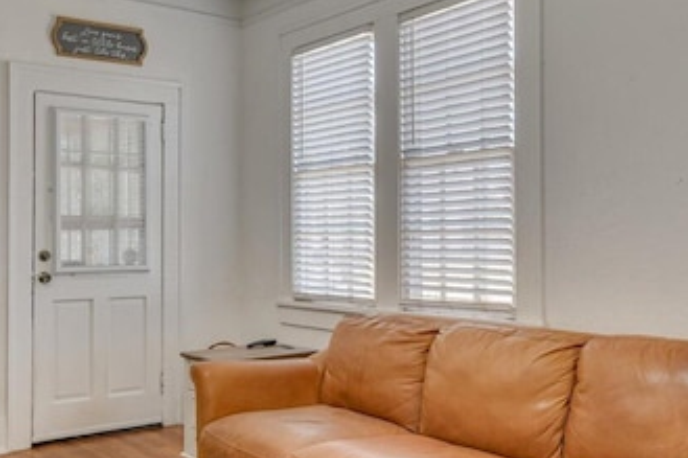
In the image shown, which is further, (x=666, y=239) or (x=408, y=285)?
(x=408, y=285)

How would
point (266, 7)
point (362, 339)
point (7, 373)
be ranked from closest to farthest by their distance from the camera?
point (362, 339), point (7, 373), point (266, 7)

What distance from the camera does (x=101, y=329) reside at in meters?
4.64

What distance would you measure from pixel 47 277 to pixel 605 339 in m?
3.15

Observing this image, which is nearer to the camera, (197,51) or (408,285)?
(408,285)

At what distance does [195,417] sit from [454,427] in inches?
50.0

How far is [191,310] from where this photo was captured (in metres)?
5.08

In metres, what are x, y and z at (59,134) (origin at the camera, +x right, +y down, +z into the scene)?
(-1.73, -0.57, 4.48)

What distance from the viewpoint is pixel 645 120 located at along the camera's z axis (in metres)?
3.10

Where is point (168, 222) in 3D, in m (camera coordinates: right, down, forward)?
(-1.17, -0.04, 4.97)

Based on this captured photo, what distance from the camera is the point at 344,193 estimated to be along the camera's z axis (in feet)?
14.8

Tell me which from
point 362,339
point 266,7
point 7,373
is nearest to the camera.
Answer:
point 362,339

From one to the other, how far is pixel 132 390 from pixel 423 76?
2670mm

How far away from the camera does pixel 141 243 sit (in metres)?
4.86

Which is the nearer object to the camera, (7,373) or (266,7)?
(7,373)

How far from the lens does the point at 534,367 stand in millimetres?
2883

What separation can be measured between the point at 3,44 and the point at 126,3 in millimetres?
864

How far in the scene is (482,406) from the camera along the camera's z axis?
116 inches

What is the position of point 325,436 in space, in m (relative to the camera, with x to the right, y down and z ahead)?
(-0.08, 0.82, 3.02)

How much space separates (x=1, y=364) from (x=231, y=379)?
1687 mm

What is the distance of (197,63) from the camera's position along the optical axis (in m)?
5.13

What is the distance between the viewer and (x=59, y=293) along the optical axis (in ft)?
14.7

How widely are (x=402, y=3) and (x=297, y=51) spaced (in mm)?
957
